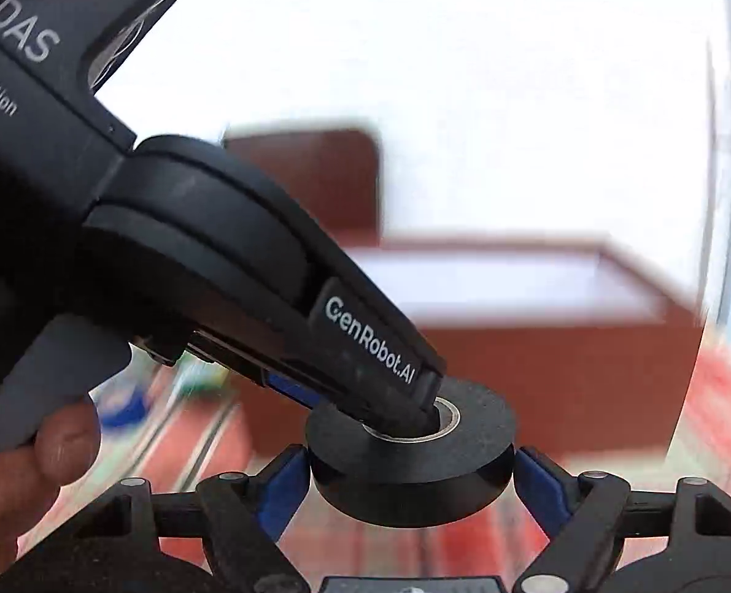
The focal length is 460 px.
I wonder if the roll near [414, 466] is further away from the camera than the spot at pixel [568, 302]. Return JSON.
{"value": false}

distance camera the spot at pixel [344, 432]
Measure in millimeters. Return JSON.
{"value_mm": 127}

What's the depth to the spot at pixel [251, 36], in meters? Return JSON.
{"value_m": 0.576}

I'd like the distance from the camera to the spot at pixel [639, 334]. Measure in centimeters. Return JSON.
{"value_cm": 23.9}

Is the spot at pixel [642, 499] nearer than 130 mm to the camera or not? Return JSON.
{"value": true}

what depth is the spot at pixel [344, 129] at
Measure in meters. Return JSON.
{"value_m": 0.580}

